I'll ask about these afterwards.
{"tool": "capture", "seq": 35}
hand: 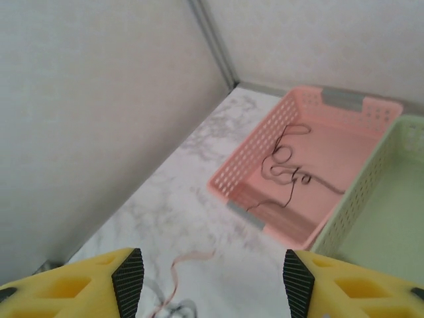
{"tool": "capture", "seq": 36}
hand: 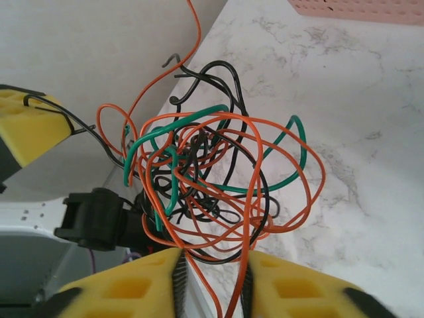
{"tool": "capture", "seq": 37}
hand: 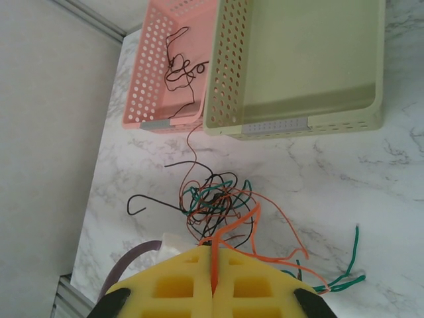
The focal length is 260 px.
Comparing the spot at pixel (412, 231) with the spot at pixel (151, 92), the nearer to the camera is the spot at pixel (412, 231).
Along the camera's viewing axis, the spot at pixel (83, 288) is 24.6 inches out.
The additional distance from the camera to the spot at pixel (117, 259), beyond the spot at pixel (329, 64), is 8.5 inches.
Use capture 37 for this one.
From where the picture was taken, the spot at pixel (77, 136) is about 29.0 inches away.
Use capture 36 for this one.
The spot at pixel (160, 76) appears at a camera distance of 25.7 inches.
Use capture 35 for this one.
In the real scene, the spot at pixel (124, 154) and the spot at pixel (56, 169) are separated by 6.4 inches, point to point.
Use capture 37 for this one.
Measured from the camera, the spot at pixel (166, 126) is 16.4 inches away.
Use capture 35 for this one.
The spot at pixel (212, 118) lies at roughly 29.1 inches from the camera.
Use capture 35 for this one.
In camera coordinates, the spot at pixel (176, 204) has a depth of 23.6 inches.
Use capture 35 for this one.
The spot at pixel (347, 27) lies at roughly 17.7 inches from the camera.
